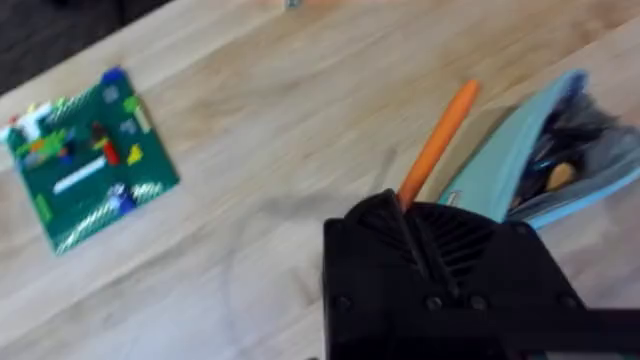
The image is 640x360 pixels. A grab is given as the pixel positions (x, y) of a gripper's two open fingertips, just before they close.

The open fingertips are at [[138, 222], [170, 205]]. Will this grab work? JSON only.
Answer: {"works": false, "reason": "misses"}

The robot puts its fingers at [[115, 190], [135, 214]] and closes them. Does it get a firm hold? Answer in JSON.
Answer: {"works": false, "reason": "finger_hits_object"}

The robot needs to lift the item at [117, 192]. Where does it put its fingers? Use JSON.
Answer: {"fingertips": [[105, 202], [142, 193]]}

